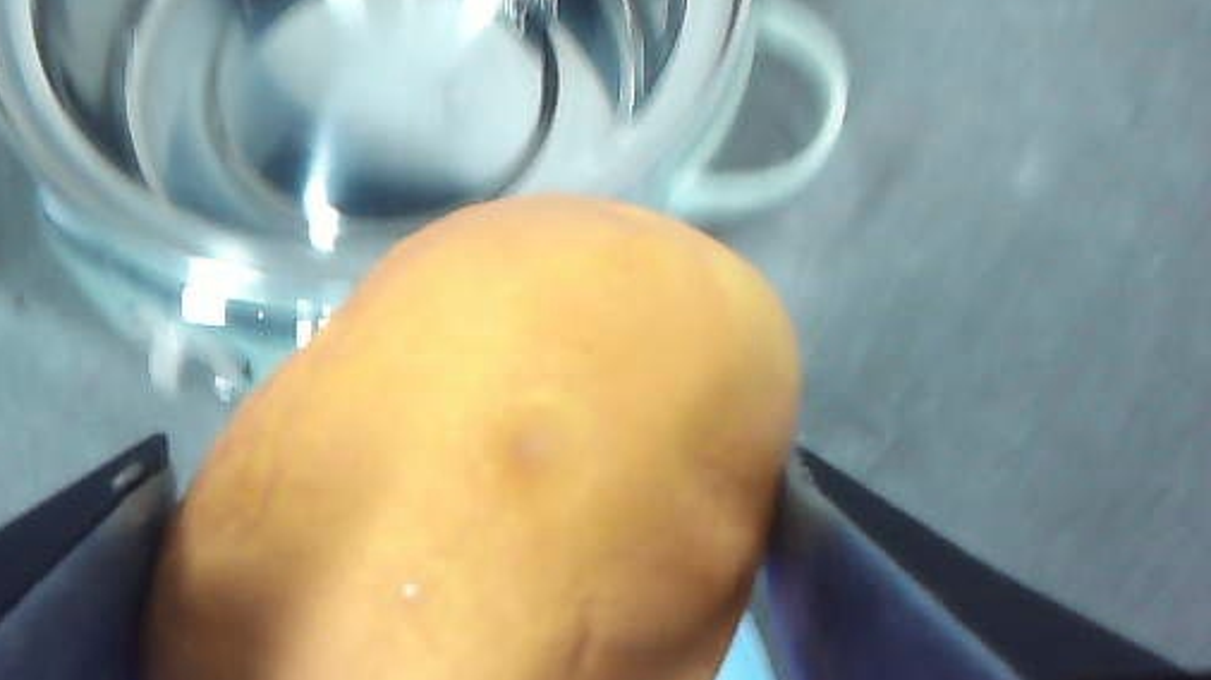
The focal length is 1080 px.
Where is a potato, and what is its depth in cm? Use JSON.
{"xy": [484, 511], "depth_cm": 10.7}
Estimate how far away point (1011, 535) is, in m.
0.391
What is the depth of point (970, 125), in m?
0.450
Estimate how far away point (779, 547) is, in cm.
13.2
